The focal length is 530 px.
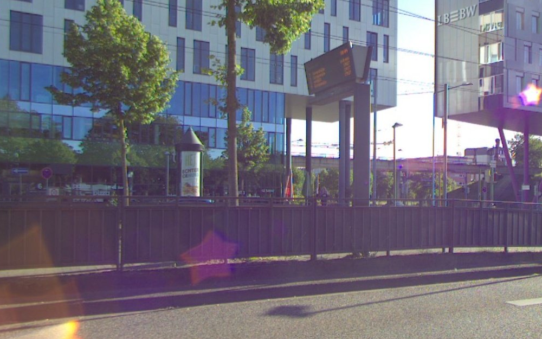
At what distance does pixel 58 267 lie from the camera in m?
7.21

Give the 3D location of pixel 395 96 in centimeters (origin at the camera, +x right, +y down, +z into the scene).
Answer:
(1269, -712, 5346)

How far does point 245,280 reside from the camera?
7436 millimetres

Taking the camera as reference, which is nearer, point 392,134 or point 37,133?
point 392,134

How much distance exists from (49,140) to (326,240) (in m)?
37.1

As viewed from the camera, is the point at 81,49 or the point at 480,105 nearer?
the point at 81,49

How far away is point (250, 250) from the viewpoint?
26.0ft

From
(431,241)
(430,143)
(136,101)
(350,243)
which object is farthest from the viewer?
(430,143)

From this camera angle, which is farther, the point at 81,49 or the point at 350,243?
the point at 81,49

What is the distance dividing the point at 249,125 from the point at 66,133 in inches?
582

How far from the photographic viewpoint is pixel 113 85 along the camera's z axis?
18.3m

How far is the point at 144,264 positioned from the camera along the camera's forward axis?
24.3 feet

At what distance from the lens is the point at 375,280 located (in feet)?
26.0

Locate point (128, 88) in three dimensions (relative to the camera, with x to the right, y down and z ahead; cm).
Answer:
(-444, -246, 1791)

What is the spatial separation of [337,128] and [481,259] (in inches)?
1661

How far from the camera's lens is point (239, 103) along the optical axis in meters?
8.62

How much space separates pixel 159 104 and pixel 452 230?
1239cm

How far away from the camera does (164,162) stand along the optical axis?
44471mm

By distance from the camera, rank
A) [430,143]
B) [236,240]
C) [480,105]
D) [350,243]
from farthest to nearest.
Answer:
[480,105], [430,143], [350,243], [236,240]

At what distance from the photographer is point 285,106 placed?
192 ft

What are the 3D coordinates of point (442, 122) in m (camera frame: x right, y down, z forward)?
(3.14, -0.83, 9.49)

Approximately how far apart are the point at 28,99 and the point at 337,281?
38400mm

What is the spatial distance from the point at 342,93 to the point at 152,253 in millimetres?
4363
